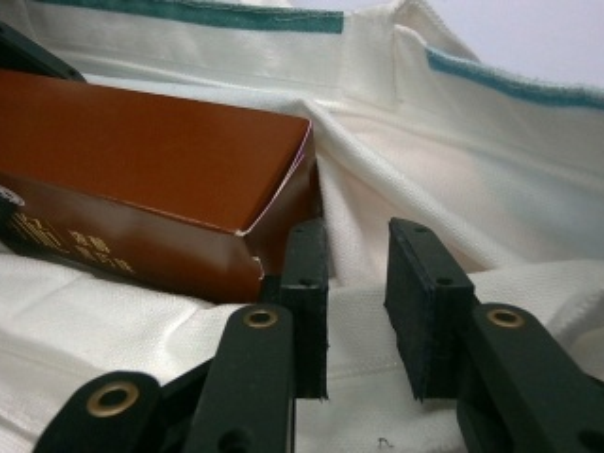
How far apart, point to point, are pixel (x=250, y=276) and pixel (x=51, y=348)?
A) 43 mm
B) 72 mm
B) 72 mm
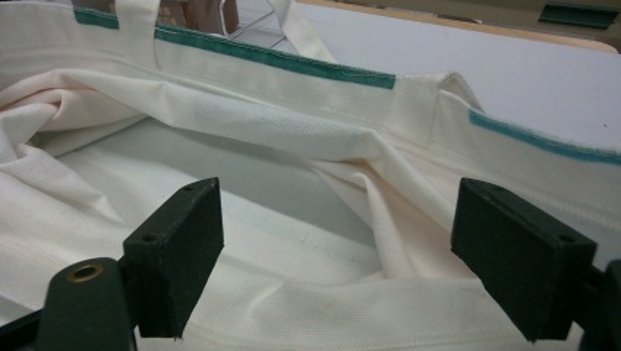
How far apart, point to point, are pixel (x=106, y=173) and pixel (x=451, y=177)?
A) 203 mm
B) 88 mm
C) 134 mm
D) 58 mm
A) 203 mm
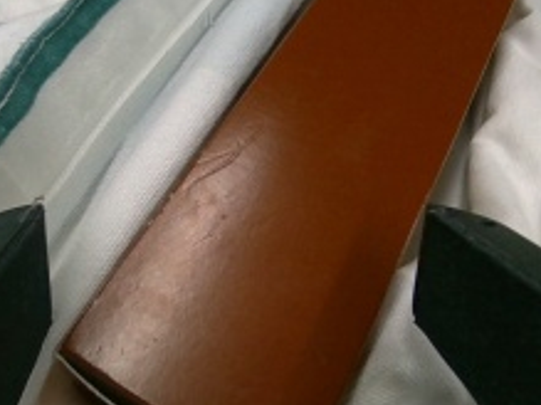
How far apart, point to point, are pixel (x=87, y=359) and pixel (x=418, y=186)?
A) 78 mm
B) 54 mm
A) 78 mm
